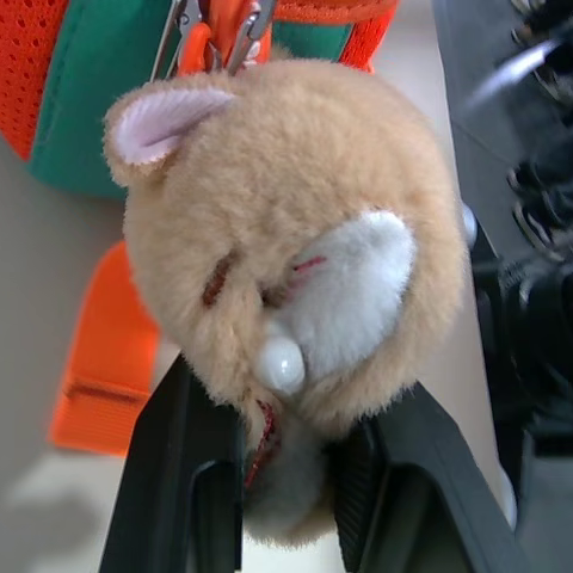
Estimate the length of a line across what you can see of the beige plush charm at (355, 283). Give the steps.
Physical size ≈ 4.2 cm
Opposite edges: (162, 327), (463, 259)
Apparent size = √((463 − 162)² + (327 − 259)²) = 309 px
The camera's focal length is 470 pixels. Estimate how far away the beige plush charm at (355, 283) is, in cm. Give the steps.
Distance from the camera = focal length × physical size ÷ apparent size = 470 × 4.2 ÷ 309 = 6.4 cm
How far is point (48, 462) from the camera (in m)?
0.150
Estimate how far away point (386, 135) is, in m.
0.064
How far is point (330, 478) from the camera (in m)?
0.070
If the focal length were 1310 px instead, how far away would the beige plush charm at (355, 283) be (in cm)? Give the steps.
Distance from the camera = focal length × physical size ÷ apparent size = 1310 × 4.2 ÷ 309 = 17.8 cm
